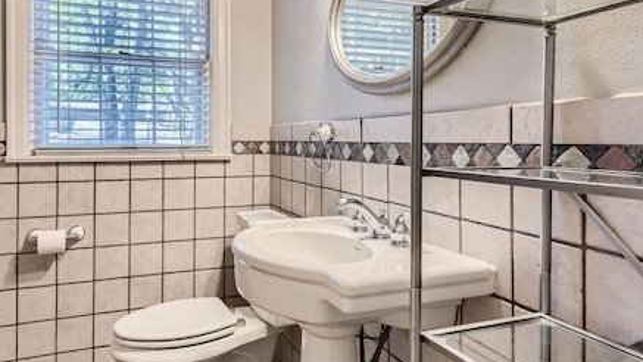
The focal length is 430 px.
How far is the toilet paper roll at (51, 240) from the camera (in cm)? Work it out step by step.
Endpoints: (36, 242), (66, 242)
Real span ≈ 12.4 cm
Span in the image = 66 - 36 = 30 px
Depth = focal length * real span / span in the image = 430 * 12.4 / 30 = 177.7 cm
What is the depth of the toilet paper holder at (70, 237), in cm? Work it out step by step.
Endpoints: (25, 239), (85, 234)
Real span ≈ 25.6 cm
Span in the image = sqrt((85 - 25)^2 + (239 - 234)^2) = 60 px
Depth = focal length * real span / span in the image = 430 * 25.6 / 60 = 183.5 cm
